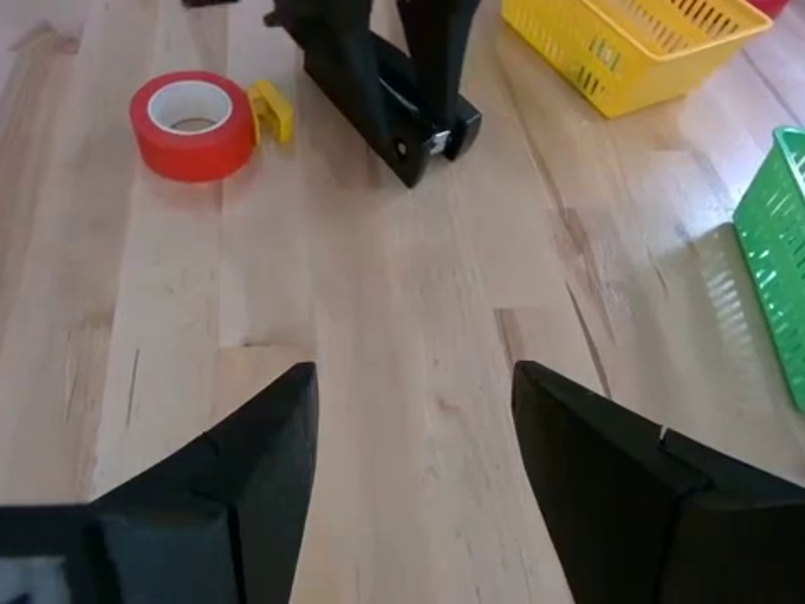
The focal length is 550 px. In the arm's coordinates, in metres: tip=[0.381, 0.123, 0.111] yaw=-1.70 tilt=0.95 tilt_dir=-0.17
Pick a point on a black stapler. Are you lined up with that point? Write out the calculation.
Black stapler: pixel (405, 124)
Where the gripper would land if lowered straight down: (383, 525)
Offset right in the image ≈ 0.009 m
Offset up in the image ≈ 0.199 m
Image right, in the arm's axes = (cos(yaw), sin(yaw)) = (cos(-1.70), sin(-1.70)) = (-0.129, -0.992)
Image up, in the arm's axes = (-sin(yaw), cos(yaw)) = (0.992, -0.129)
Move = offset right × image right + offset up × image up = 0.009 × (-0.129, -0.992) + 0.199 × (0.992, -0.129) = (0.196, -0.035) m
Goal = tip + move = (0.381, 0.123) + (0.196, -0.035) = (0.577, 0.088) m
Length of the move = √(0.196² + (-0.035)²) = 0.199 m
Lined up (within 0.02 m)? 0.199 ≥ 0.02, so no
